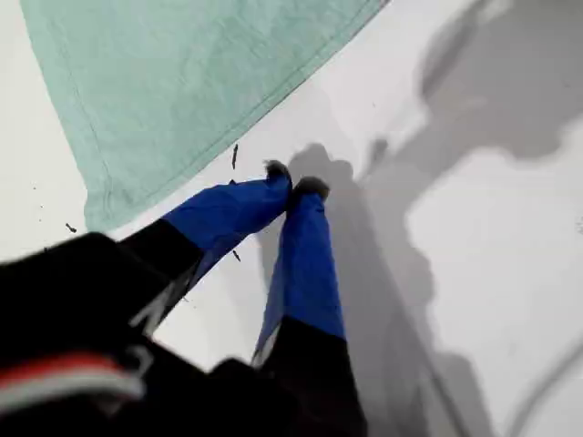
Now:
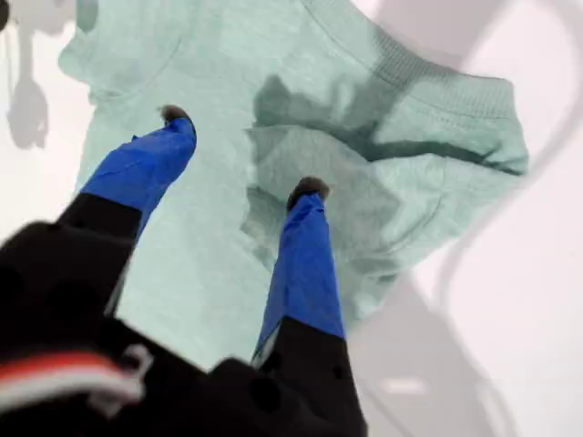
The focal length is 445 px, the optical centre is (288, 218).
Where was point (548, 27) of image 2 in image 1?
out of view
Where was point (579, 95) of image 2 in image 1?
out of view
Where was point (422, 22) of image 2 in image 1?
out of view
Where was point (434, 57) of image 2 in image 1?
out of view
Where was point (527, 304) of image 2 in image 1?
out of view
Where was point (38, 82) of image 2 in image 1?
out of view
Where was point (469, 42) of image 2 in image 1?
out of view
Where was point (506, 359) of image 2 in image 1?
out of view
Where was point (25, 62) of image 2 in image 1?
out of view
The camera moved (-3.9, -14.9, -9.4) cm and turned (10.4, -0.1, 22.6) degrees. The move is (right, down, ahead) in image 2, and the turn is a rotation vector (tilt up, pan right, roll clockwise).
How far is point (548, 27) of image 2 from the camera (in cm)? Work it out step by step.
In image 1: out of view, so can't triangulate
Estimated depth ≈ 18.2 cm
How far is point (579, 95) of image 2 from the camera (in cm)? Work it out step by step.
In image 1: out of view, so can't triangulate
Estimated depth ≈ 18.2 cm
